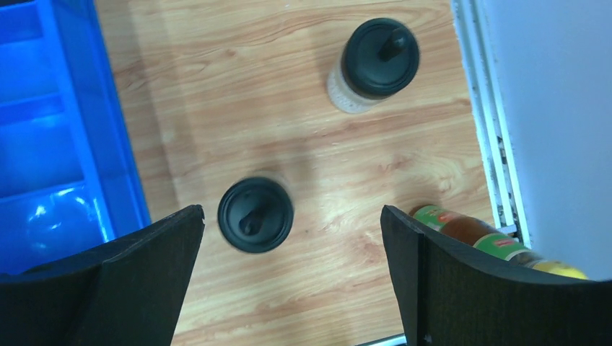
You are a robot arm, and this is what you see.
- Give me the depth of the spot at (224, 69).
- 34.8 cm
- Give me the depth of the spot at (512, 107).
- 40.9 cm
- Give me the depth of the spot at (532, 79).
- 36.6 cm
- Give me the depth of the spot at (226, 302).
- 36.1 cm
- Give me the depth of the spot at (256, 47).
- 34.9 cm
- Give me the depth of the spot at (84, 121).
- 26.1 cm
